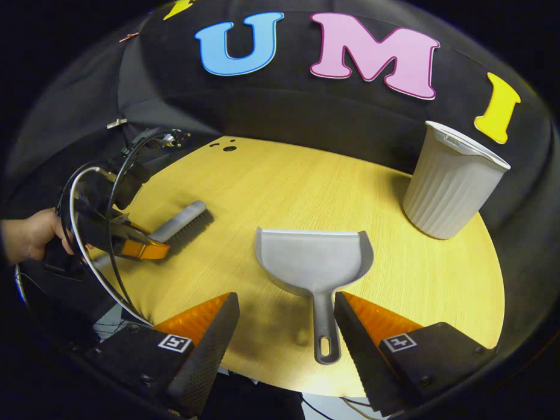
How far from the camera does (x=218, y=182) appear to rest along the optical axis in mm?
480

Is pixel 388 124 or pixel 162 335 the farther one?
pixel 388 124

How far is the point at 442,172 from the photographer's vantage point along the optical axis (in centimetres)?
25.0

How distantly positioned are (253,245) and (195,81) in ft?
2.511

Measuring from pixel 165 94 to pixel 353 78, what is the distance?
787 mm

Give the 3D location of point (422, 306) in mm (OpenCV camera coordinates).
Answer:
(226, 174, 209)

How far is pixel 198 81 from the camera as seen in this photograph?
564mm

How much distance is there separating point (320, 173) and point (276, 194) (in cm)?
16.8

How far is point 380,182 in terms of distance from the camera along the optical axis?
19.91 inches

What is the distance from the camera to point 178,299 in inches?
9.00

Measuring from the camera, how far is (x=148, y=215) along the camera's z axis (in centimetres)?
37.7

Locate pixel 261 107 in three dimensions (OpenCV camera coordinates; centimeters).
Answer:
(-7.0, -42.9, 62.3)

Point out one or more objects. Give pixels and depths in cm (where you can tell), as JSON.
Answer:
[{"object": "grey plastic dustpan", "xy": [314, 260]}, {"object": "tabletop", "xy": [284, 190], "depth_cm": 44.7}, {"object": "white ribbed garbage bin", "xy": [452, 181]}]

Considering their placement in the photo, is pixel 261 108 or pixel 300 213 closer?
pixel 300 213

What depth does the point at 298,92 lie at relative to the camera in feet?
1.728

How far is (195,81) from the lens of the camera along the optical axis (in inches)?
22.24

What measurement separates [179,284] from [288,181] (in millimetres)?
358

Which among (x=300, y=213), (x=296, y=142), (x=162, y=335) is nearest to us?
(x=162, y=335)
